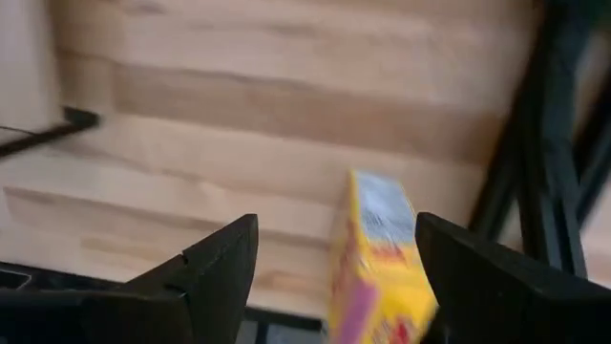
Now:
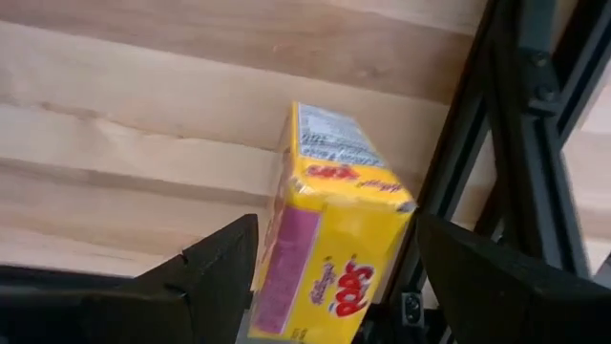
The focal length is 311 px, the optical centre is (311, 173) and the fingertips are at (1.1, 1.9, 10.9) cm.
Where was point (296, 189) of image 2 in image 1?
[361, 268]
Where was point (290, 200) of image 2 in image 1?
[357, 274]
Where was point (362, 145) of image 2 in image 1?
[406, 220]
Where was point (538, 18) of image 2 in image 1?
[559, 112]
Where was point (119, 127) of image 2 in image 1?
[217, 187]
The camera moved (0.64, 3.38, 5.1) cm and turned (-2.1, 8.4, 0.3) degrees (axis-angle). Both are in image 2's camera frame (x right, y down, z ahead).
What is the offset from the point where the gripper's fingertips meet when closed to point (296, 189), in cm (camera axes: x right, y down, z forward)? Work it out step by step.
Same point in image 1: (361, 268)
Lens distortion: small
Corrected for the turn = (361, 268) rotated by (2.1, -8.4, -0.3) degrees = (315, 254)
Shift in y = 254 − 189 = 65 px
Pixels from centre = 254 − 173 = 81 px
Depth = (focal length × move down − pixels from centre × move ahead) ÷ shift = (311 × 3.38 − 81 × 5.1) ÷ 65 = (1051.18 − 413.1) ÷ 65 = 638.08 ÷ 65 = 9.8 cm
Right of the camera = (x − centre x) × depth ÷ focal length = (296 − 311) × 9.8 ÷ 311 = -0.5 cm
Down from the camera = (y − centre y) × depth ÷ focal length = (189 − 173) × 9.8 ÷ 311 = 0.5 cm
From the fingertips = (right, down, depth) − fingertips = (-0.5, 0.5, 9.8) − (1.1, 1.9, 10.9) = (-1.6, -1.4, -1.1) cm
Between the fingers? maybe
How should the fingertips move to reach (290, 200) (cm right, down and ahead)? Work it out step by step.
Same point in image 1: (357, 274)
Lens distortion: small
Corrected for the turn = (357, 274) rotated by (2.1, -8.4, -0.3) degrees = (311, 260)
Shift in y = 260 − 200 = 60 px
Pixels from centre = 260 − 173 = 87 px
Depth = (focal length × move down − pixels from centre × move ahead) ÷ shift = (311 × 3.38 − 87 × 5.1) ÷ 60 = (1051.18 − 443.7) ÷ 60 = 607.48 ÷ 60 = 10.1 cm
Right of the camera = (x − centre x) × depth ÷ focal length = (290 − 311) × 10.1 ÷ 311 = -0.7 cm
Down from the camera = (y − centre y) × depth ÷ focal length = (200 − 173) × 10.1 ÷ 311 = 0.9 cm
From the fingertips = (right, down, depth) − fingertips = (-0.7, 0.9, 10.1) − (1.1, 1.9, 10.9) = (-1.8, -1.0, -0.8) cm
Between the fingers? maybe
